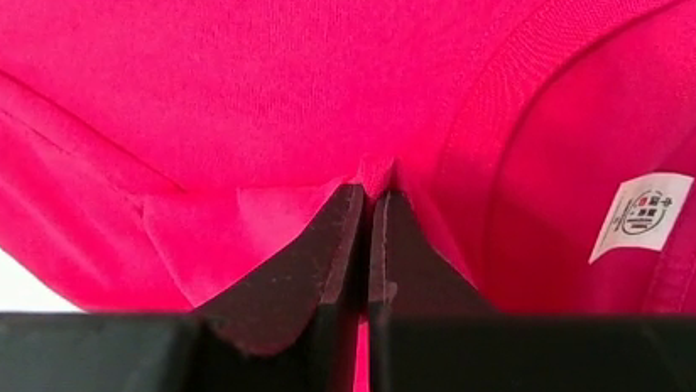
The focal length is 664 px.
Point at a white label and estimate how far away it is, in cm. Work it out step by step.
Pixel: (642, 215)
Endpoints: (610, 205), (670, 233)
Apparent size = √((670 - 610)² + (233 - 205)²) = 66 px
True size ≈ 2.0 cm
Depth = focal length × true size / apparent size = 664 × 2.0 / 66 = 20.1 cm
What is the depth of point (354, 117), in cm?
22.9
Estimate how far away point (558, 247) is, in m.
0.209
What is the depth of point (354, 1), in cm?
21.9
